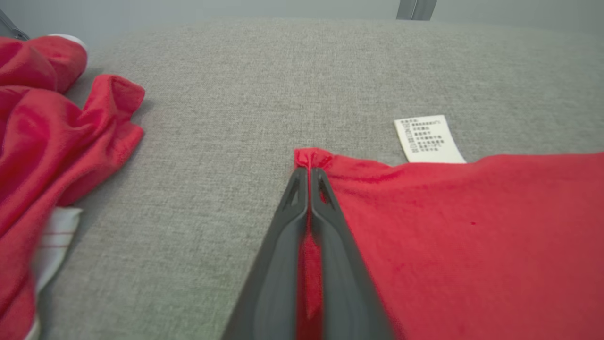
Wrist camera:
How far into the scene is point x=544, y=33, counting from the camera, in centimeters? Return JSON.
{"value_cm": 18.8}

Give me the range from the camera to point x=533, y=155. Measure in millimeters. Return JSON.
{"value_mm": 106}

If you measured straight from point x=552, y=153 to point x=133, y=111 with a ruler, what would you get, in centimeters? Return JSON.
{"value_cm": 22.5}

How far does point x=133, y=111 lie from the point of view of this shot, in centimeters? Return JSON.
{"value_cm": 13.3}

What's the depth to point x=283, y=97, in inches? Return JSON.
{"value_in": 5.5}

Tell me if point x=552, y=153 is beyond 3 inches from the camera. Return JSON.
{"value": true}

